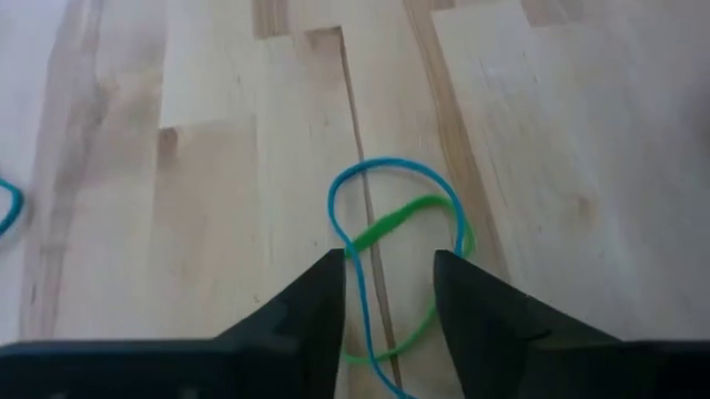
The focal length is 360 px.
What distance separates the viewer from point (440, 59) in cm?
16.3

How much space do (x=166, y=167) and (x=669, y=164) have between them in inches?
7.93

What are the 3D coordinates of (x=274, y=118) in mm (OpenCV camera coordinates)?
(-36, -37, 156)

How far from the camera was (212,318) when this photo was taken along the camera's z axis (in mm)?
126

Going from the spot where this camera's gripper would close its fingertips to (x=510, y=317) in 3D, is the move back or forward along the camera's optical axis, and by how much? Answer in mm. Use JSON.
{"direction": "back", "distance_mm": 45}

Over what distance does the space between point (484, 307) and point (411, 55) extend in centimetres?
12.8

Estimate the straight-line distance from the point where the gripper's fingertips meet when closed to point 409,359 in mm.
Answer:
34

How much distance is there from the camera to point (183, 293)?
13.0cm

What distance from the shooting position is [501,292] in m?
0.08

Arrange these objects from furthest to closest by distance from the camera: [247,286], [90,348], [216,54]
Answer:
[216,54] > [247,286] > [90,348]

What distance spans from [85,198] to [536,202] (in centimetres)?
18.1

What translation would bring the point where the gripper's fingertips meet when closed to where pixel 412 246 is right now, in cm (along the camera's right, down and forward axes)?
(1.0, -0.3, 2.2)

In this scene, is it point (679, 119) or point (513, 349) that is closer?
point (513, 349)

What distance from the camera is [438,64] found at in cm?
16.2

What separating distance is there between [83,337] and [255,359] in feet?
0.42

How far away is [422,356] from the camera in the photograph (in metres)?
0.12

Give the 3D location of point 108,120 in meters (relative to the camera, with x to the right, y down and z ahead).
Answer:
(-0.114, -0.038, 0.162)

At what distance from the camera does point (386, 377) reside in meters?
0.12

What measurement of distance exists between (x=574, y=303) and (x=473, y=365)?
6.3 cm

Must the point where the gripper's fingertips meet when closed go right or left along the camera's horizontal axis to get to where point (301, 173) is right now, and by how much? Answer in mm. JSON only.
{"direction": "left", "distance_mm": 33}

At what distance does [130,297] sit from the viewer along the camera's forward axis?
13.1 cm

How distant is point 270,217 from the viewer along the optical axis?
5.48 inches

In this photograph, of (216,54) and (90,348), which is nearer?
(90,348)

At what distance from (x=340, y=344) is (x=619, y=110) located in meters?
0.15

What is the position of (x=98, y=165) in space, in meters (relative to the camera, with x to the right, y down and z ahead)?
(-0.112, -0.016, 0.153)

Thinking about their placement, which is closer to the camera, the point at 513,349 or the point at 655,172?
the point at 513,349

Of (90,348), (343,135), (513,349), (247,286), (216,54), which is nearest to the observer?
(90,348)
